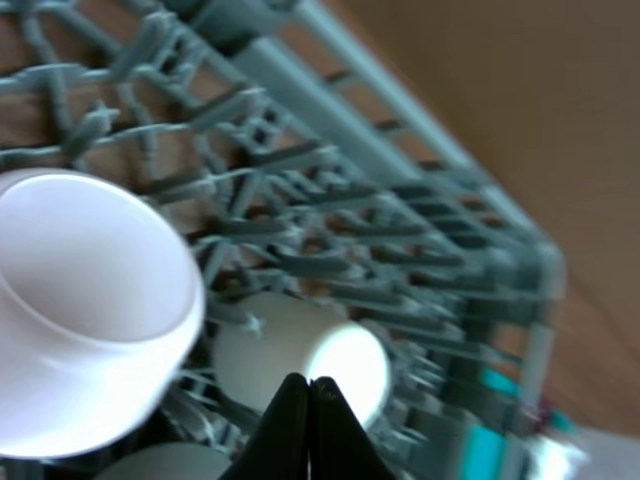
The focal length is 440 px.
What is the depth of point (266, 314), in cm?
24.5
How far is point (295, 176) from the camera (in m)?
0.324
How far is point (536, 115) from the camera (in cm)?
40.1
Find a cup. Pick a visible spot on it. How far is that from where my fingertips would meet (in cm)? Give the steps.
Where the fingertips would meet: at (306, 394), depth ≈ 9.5 cm
Cup: at (311, 342), depth ≈ 21.6 cm
Ahead = object depth - fingertip depth = 21.6 - 9.5 = 12.1 cm
Right of the fingertips ≈ 0.1 cm
Down from the fingertips ≈ 1.7 cm
Total distance = √(ahead² + right² + down²) = √(12.1² + 0.1² + 1.7²) = 12.2 cm
